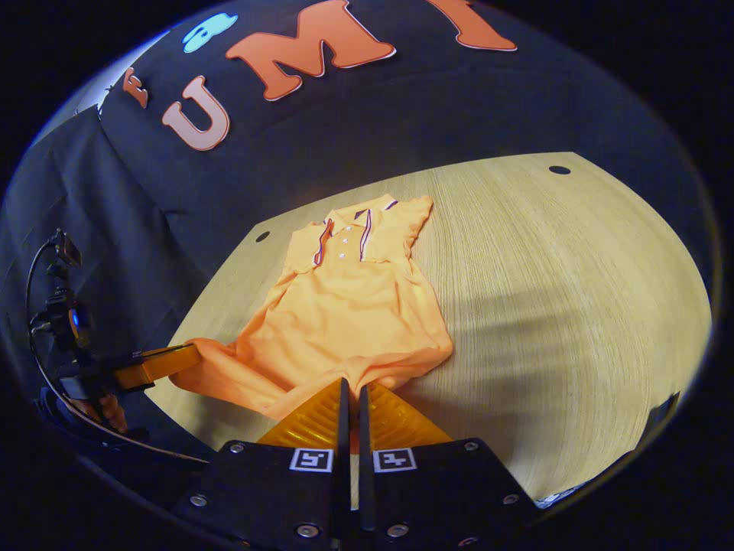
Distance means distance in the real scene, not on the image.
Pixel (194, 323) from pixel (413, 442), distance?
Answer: Around 559 mm.
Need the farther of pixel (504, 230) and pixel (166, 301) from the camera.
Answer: Pixel (166, 301).
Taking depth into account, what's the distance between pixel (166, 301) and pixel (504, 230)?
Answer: Around 1158 mm.
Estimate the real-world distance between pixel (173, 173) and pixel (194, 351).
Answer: Around 835 mm.
